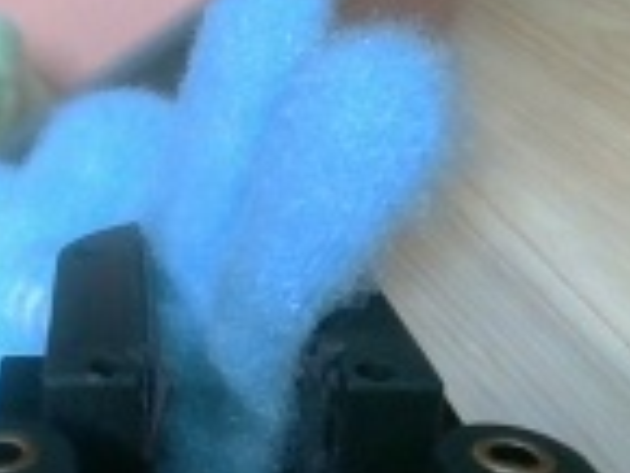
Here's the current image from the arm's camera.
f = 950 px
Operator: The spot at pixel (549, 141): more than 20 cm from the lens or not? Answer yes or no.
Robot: Yes
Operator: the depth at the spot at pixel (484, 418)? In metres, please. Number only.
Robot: 0.234
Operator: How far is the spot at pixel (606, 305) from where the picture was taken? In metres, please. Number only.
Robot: 0.249
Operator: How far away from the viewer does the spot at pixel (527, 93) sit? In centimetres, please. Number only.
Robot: 28.7
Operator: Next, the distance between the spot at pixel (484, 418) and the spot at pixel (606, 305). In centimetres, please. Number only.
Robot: 4.2
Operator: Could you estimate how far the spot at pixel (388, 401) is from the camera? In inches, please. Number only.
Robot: 3.0
